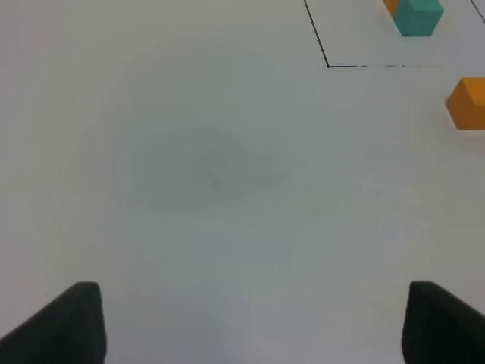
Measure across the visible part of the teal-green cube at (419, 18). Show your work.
Actual size ≈ 5.5 cm
Edges: (393, 18), (439, 18)
Size in the image = 439 − 393 = 46 px
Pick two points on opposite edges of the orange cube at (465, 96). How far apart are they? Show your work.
Actual size ≈ 5.3 cm
Edges: (465, 78), (465, 129)
Size in the image = 129 − 78 = 51 px
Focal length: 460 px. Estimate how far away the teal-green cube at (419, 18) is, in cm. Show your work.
Distance = focal length × actual size / size in the image = 460 × 5.5 / 46 = 55.0 cm
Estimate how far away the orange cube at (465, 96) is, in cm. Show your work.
Distance = focal length × actual size / size in the image = 460 × 5.3 / 51 = 47.8 cm
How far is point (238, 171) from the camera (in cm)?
43.1
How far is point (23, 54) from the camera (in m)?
0.48
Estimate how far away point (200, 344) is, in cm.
33.9
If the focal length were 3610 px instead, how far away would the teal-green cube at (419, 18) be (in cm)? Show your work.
Distance = focal length × actual size / size in the image = 3610 × 5.5 / 46 = 431.6 cm
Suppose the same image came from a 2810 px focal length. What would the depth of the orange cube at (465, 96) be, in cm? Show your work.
Distance = focal length × actual size / size in the image = 2810 × 5.3 / 51 = 292.0 cm
